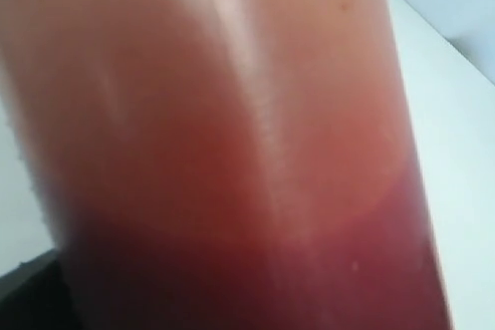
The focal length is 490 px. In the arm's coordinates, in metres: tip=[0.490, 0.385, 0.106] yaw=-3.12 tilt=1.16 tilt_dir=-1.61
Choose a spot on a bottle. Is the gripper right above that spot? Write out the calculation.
Bottle: at (199, 85)
Where the gripper would land: (309, 293)
Offset right in the picture ≈ -0.025 m
Offset up in the picture ≈ -0.009 m (measured parallel to the ground, though from here the point appears above the landing spot)
Picture right, in the arm's axes = (cos(yaw), sin(yaw)) = (cos(-3.12), sin(-3.12)) = (-1.000, -0.022)
Picture up, in the arm's axes = (-sin(yaw), cos(yaw)) = (0.022, -1.000)
Move = offset right * picture right + offset up * picture up = -0.025 * (-1.000, -0.022) + (-0.009) * (0.022, -1.000) = (0.025, 0.010) m
Goal = tip + move = (0.490, 0.385) + (0.025, 0.010) = (0.515, 0.395) m
Distance to move = sqrt(0.025^2 + 0.010^2) = 0.027 m
Lined up (within 0.02 m)? 0.027 >= 0.02, so no
